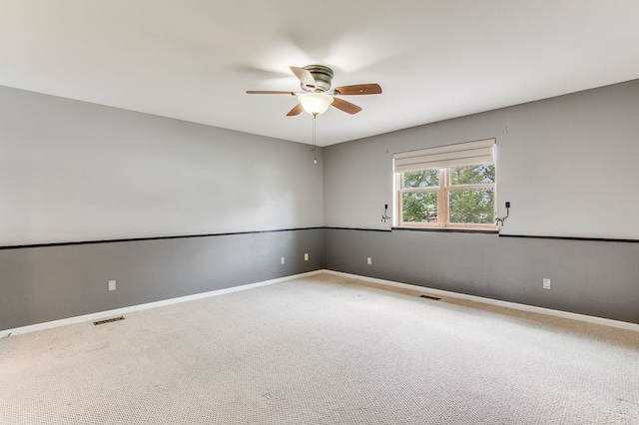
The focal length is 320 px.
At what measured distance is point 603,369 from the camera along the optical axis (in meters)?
2.38

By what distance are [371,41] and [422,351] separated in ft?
8.27

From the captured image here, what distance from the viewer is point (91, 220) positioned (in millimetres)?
3645

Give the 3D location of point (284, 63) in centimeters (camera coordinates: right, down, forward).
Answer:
(-30, -125, 268)

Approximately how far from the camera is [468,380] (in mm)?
2242

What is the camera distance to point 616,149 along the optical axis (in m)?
3.25

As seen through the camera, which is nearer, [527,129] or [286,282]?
[527,129]

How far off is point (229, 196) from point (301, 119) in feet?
5.26

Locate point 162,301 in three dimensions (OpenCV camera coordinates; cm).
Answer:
(-202, 115, 409)

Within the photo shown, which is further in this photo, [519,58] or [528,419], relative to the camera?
[519,58]

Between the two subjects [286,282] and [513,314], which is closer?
[513,314]

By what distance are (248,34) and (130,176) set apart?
2.60m

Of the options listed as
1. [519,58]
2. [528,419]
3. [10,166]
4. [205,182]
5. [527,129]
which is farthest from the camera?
[205,182]

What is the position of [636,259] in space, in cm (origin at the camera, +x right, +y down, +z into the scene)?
(313, 47, 315)

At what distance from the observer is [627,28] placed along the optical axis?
2.19 m

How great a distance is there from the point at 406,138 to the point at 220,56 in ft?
10.5

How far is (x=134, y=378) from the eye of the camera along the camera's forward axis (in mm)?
2303

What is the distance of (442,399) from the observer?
2027mm

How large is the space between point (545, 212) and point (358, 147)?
116 inches

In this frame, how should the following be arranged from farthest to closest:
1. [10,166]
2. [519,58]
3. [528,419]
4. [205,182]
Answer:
[205,182], [10,166], [519,58], [528,419]

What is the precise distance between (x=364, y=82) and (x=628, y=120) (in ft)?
8.76

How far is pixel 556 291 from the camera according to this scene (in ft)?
11.8

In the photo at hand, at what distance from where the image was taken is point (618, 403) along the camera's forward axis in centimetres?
197
